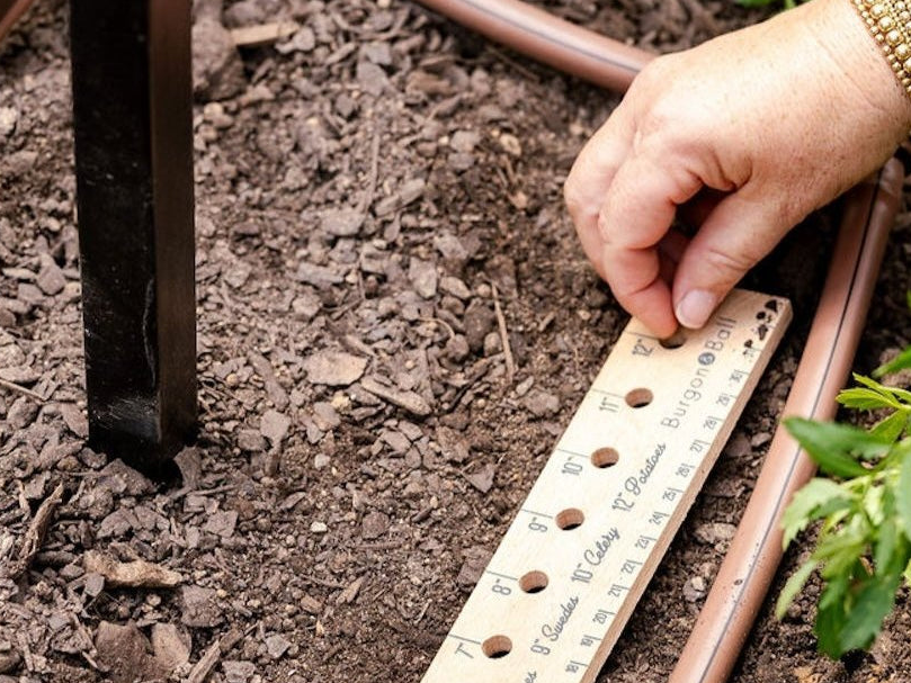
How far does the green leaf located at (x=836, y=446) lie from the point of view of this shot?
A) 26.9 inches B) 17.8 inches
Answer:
A
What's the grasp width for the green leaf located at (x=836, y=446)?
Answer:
0.5 inches.
